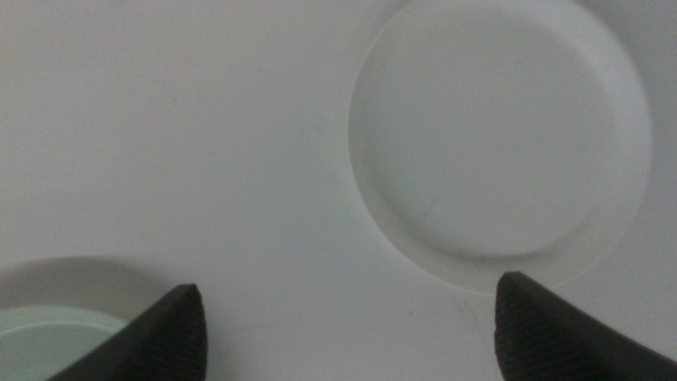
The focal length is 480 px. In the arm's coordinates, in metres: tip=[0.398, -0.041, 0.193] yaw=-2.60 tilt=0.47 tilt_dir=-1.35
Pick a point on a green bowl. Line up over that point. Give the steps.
Green bowl: pixel (53, 338)
Where the gripper would land: (303, 268)
Gap right in the picture ≈ -0.133 m
Gap up in the picture ≈ -0.031 m
Picture right, in the arm's axes = (cos(yaw), sin(yaw)) = (cos(-2.60), sin(-2.60)) = (-0.857, -0.516)
Picture up, in the arm's axes = (-sin(yaw), cos(yaw)) = (0.516, -0.857)
Move = gap right × picture right + gap up × picture up = -0.133 × (-0.857, -0.516) + (-0.031) × (0.516, -0.857) = (0.098, 0.095) m
Goal = tip + move = (0.398, -0.041) + (0.098, 0.095) = (0.496, 0.054) m
Distance to move = √(0.098² + 0.095²) = 0.136 m
Lined up to begin with (within 0.02 m)? 0.136 ≥ 0.02, so no
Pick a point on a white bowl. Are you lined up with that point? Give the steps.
White bowl: pixel (498, 138)
Where the gripper would land: (303, 268)
Gap right in the picture ≈ 0.120 m
Gap up in the picture ≈ 0.075 m
Picture right, in the arm's axes = (cos(yaw), sin(yaw)) = (cos(-2.60), sin(-2.60)) = (-0.857, -0.516)
Picture up, in the arm's axes = (-sin(yaw), cos(yaw)) = (0.516, -0.857)
Move = gap right × picture right + gap up × picture up = 0.120 × (-0.857, -0.516) + 0.075 × (0.516, -0.857) = (-0.064, -0.126) m
Goal = tip + move = (0.398, -0.041) + (-0.064, -0.126) = (0.334, -0.167) m
Distance to move = √((-0.064)² + (-0.126)²) = 0.141 m
Lined up (within 0.02 m)? 0.141 ≥ 0.02, so no
